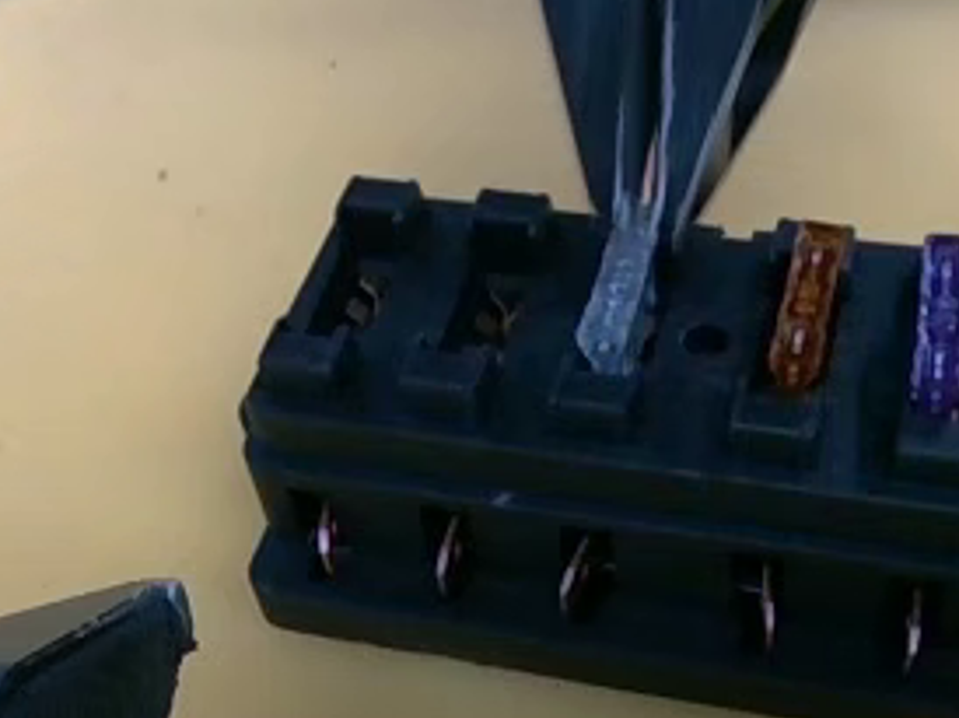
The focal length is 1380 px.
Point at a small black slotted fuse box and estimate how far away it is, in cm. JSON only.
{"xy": [876, 488], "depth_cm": 12.6}
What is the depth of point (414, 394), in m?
0.134
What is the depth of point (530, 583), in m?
0.145
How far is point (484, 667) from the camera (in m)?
0.151
